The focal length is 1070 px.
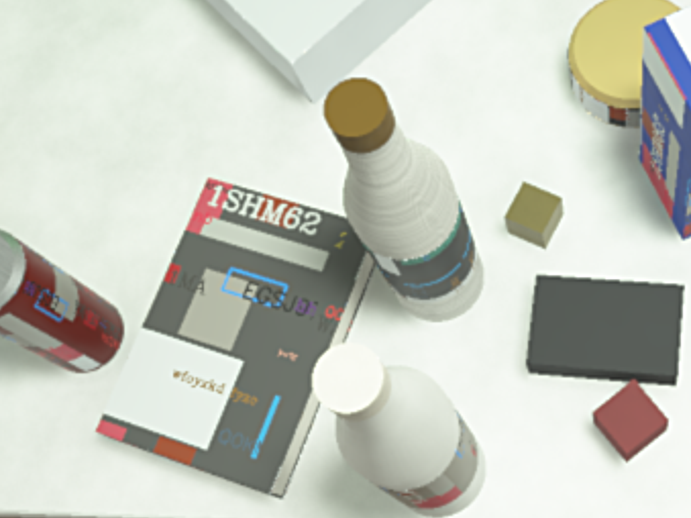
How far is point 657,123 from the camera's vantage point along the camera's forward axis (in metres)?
0.605

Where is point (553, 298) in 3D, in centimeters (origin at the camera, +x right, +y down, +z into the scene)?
(12.9, 2.4, 64.9)

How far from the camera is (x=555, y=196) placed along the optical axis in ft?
2.196

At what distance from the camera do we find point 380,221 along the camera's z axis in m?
0.552

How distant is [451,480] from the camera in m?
0.563

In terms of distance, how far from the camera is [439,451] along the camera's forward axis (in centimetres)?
51.5

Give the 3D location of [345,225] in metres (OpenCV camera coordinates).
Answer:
(0.002, -0.021, 0.701)

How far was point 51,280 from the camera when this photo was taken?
0.651 meters

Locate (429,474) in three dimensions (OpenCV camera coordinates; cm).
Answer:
(4.2, 10.7, 52.3)

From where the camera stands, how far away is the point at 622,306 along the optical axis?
2.088ft

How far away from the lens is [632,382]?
2.005 feet

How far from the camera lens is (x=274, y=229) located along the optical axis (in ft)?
2.337
